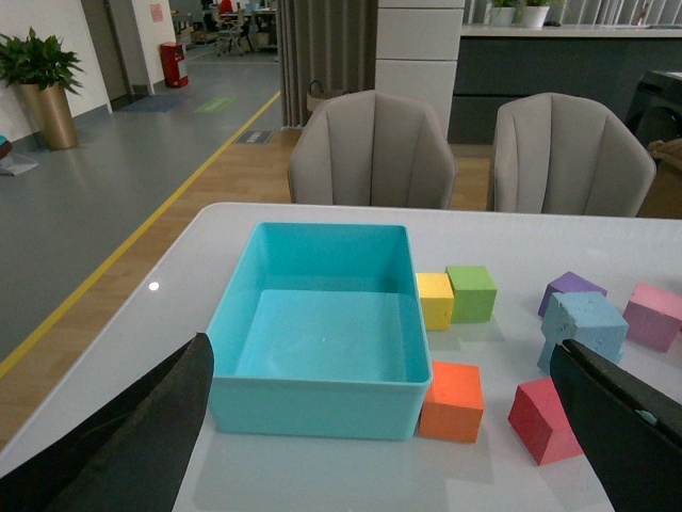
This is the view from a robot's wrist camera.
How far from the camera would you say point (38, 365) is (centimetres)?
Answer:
It's about 154.1 cm away.
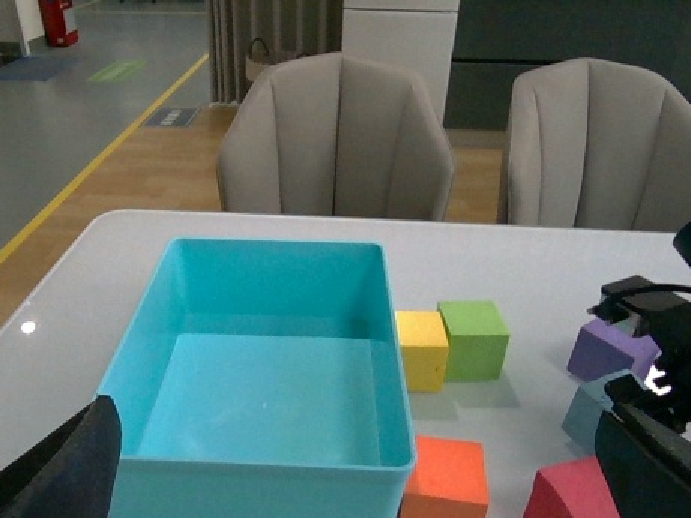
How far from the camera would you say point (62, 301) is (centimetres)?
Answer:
It's about 72.6 cm away.
